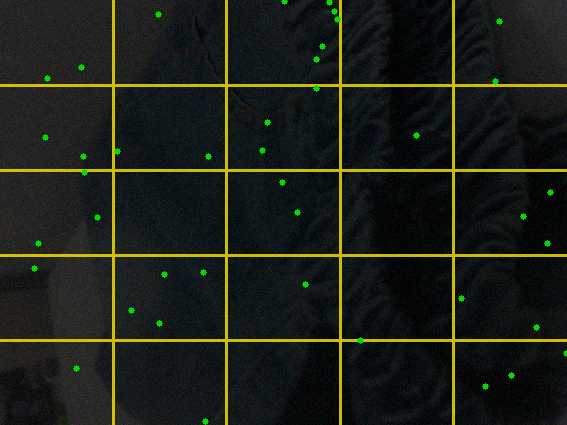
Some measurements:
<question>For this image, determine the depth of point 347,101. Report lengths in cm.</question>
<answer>Point 347,101 lies at roughly 17.5 centimetres from the camera.</answer>
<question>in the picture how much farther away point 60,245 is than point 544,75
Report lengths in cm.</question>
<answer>From the camera, point 60,245 is more distant than point 544,75 by 81.3 centimetres.</answer>
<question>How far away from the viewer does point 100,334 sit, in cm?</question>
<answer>The camera depth at point 100,334 is 69.6 centimetres.</answer>
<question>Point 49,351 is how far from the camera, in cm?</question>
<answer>The depth of point 49,351 is 110.8 centimetres.</answer>
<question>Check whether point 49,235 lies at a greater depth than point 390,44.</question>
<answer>Yes.</answer>
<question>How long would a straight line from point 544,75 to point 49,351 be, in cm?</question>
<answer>The distance separating point 544,75 and point 49,351 is roughly 113.6 centimetres.</answer>
